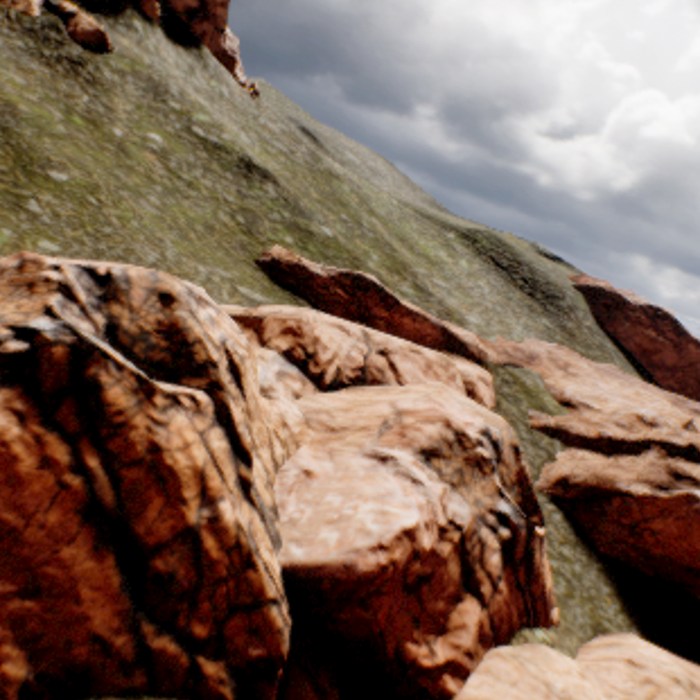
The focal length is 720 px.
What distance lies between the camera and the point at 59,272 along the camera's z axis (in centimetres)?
2093

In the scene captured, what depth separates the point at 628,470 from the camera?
42004 millimetres

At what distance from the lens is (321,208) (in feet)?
198

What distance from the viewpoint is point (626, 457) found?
47856 mm

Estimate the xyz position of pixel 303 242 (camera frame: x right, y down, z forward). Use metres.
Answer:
(-3.42, -8.01, 52.51)

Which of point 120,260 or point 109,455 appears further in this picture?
point 120,260

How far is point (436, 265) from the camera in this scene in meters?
67.4

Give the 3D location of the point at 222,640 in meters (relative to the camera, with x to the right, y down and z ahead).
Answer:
(-3.42, 7.67, 19.84)

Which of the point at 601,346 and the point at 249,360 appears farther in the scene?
the point at 601,346

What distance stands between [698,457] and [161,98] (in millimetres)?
47441

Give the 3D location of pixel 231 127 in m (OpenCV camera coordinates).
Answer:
(-10.41, -19.62, 61.95)

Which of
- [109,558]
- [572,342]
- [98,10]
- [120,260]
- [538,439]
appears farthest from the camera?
[572,342]

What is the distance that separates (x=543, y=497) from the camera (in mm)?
41520

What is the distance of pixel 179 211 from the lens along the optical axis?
44554 mm

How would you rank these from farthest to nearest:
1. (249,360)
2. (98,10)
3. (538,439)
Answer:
(98,10) > (538,439) > (249,360)

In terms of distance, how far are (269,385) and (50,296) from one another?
40.2 feet

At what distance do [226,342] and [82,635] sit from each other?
33.6 feet

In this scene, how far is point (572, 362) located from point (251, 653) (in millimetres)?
48483

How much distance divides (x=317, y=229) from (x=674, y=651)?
3574 cm

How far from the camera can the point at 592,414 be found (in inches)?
2046

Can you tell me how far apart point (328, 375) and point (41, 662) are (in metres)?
20.0

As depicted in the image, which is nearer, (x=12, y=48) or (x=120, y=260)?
(x=120, y=260)

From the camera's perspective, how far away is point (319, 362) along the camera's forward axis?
35.0m
